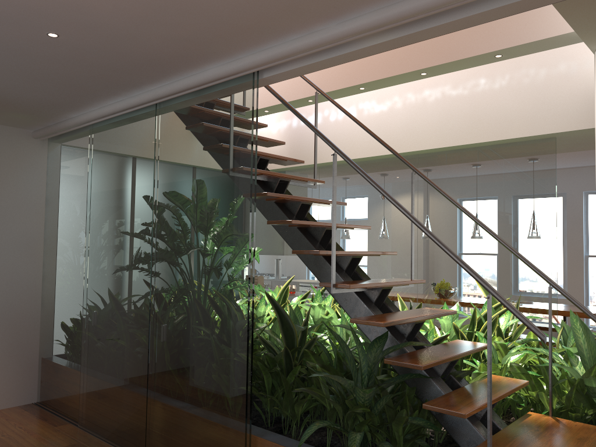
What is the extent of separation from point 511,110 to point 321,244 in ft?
6.79

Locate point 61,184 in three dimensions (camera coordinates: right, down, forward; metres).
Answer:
(-1.99, -0.33, 4.34)

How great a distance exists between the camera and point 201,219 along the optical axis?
9.74ft

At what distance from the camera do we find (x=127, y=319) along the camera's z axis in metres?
3.46

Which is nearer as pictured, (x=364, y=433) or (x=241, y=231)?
(x=364, y=433)

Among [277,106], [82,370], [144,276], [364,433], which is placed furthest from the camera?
[277,106]

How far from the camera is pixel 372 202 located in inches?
203

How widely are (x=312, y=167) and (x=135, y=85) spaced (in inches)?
110

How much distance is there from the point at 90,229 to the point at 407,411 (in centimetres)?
266

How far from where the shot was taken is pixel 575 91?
3815mm

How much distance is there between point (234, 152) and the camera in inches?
110

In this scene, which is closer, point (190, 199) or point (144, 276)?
point (190, 199)

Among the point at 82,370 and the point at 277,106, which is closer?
the point at 82,370

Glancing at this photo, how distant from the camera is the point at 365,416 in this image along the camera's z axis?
241cm

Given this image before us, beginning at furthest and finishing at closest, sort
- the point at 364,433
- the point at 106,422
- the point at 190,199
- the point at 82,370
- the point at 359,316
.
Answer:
the point at 82,370, the point at 106,422, the point at 190,199, the point at 359,316, the point at 364,433

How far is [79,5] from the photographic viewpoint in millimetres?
2135

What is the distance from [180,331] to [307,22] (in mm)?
1869

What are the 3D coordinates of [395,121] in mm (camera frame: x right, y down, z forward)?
(915, -958, 4842)

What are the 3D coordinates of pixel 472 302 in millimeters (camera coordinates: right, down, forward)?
(1495, 679, 4411)

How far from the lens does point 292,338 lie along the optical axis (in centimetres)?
319

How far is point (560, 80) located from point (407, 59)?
3.82 ft

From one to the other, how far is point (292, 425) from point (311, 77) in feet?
9.68

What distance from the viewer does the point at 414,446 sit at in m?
2.42
